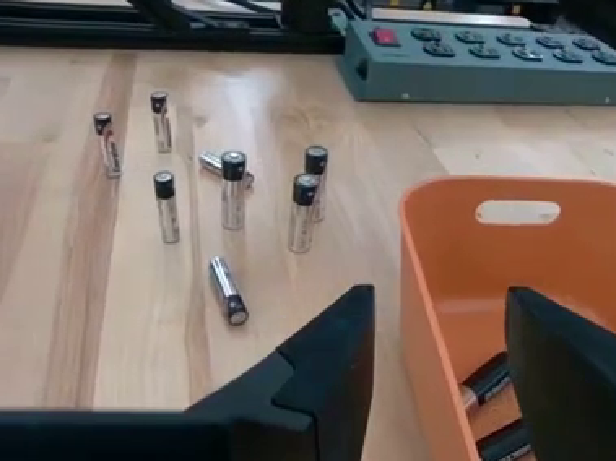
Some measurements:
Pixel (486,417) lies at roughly 9.2 in from the camera.
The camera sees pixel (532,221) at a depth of 10.4 in.
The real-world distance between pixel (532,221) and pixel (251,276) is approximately 6.2 in.
